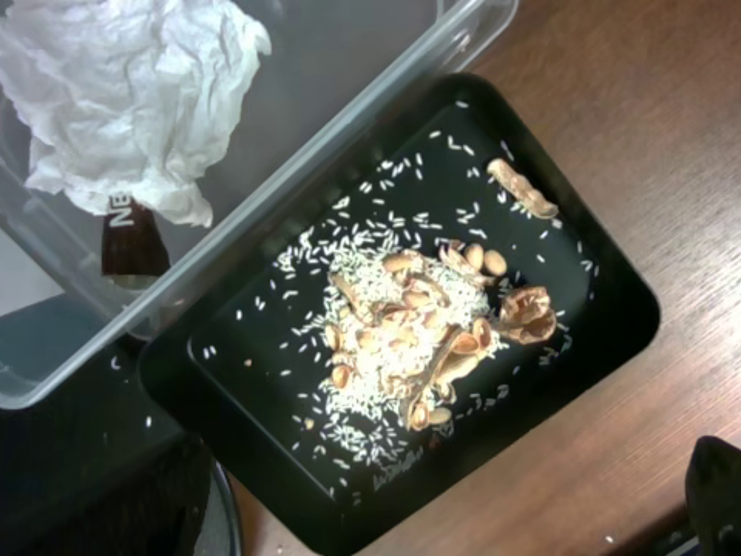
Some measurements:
1. What advance is still needed to bring the fingertips level with the tissue?
19 centimetres
2. The tissue, left or right of the fingertips, and how much?
left by 16 centimetres
3. The tissue: how far above or below the gripper axis, as the wrist camera sees it?
up by 6 centimetres
